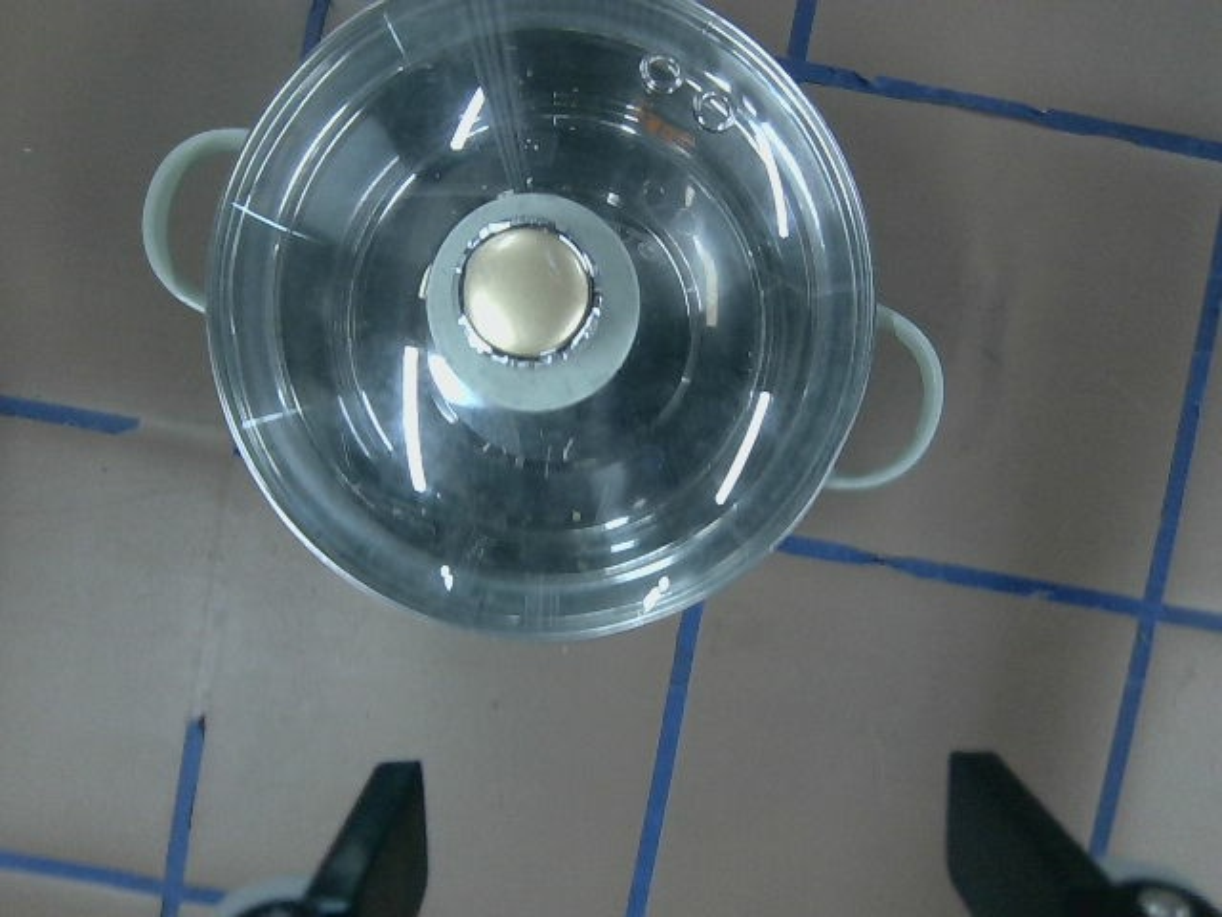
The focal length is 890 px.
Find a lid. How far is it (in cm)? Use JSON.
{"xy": [541, 287], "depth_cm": 26.1}
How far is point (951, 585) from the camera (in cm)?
46.4
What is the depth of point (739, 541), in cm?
33.0
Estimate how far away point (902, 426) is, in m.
0.457
